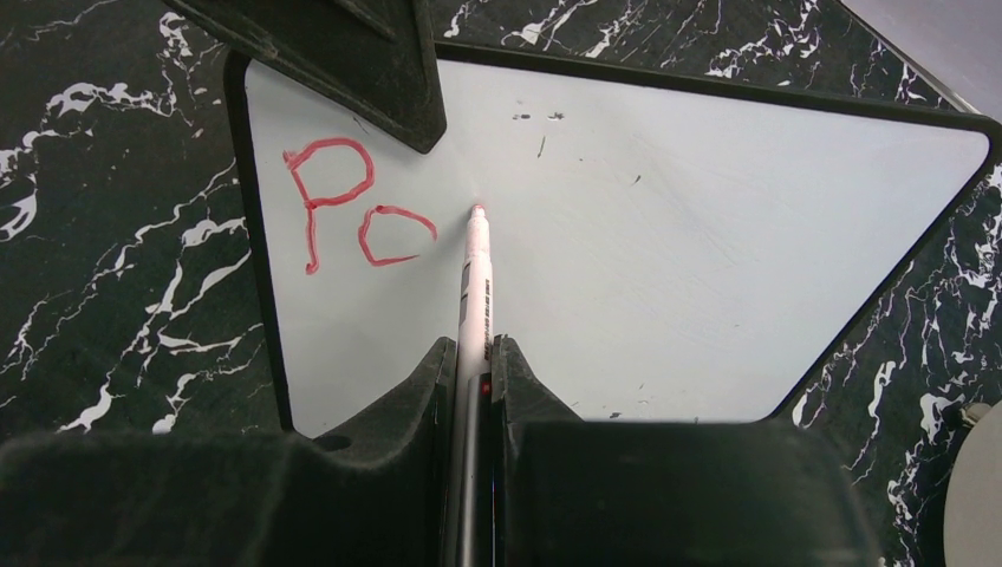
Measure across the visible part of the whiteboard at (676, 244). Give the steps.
Physical size: about 28.9 cm
Endpoints: (268, 250), (915, 241)
Size in the image = sqrt((915 - 268)^2 + (250 - 241)^2) = 647 px
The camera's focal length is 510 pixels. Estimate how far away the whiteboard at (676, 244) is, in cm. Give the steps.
Distance = focal length * physical size / size in the image = 510 * 28.9 / 647 = 22.8 cm
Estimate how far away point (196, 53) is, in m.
0.320
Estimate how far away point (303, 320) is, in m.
0.219
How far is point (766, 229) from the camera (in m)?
0.225
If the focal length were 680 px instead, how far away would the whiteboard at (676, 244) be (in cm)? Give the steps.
Distance = focal length * physical size / size in the image = 680 * 28.9 / 647 = 30.4 cm
